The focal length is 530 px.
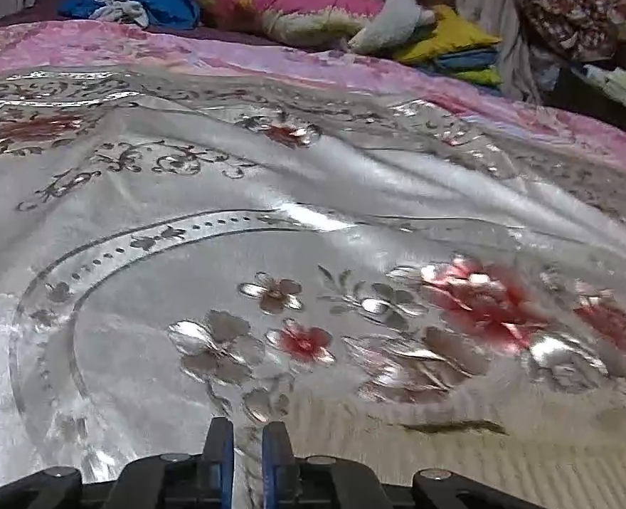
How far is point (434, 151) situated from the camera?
0.616 meters

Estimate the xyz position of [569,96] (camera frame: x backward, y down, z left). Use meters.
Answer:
(-1.647, -0.563, -0.901)

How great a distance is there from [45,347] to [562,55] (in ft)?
6.291

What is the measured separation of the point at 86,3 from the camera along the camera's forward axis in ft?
5.155

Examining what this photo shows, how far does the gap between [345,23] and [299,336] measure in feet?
4.352

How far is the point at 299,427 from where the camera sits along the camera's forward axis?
0.775 ft

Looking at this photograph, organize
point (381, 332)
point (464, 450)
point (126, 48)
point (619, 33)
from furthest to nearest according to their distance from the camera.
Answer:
1. point (619, 33)
2. point (126, 48)
3. point (381, 332)
4. point (464, 450)

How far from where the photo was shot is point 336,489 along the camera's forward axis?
91 millimetres

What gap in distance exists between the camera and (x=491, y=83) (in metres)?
1.649

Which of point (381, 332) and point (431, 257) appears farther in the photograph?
point (431, 257)

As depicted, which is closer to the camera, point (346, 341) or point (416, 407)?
point (416, 407)

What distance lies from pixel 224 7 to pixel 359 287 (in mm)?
1400

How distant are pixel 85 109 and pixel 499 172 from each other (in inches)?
19.33

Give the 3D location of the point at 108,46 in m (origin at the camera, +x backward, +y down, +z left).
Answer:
(-0.848, -0.380, 0.351)

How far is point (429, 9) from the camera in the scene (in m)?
1.567

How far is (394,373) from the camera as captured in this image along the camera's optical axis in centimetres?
30.4

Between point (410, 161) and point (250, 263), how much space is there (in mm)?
287

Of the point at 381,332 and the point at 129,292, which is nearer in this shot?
the point at 129,292

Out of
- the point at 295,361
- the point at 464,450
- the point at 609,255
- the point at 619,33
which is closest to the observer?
the point at 464,450

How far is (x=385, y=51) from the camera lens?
4.867ft

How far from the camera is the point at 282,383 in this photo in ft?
0.893

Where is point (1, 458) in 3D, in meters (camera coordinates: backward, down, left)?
(-0.186, 0.085, 0.132)

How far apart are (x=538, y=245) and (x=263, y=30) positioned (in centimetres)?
123.5
